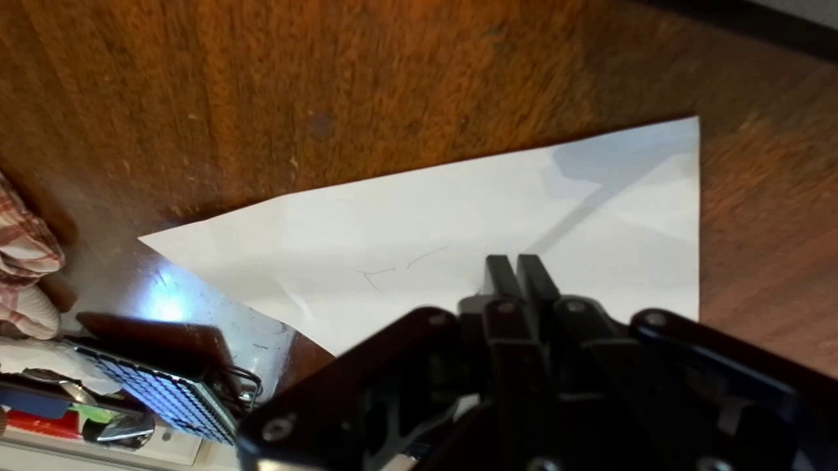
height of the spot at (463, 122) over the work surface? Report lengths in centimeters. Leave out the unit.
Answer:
0.0
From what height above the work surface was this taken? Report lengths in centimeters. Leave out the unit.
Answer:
13.3
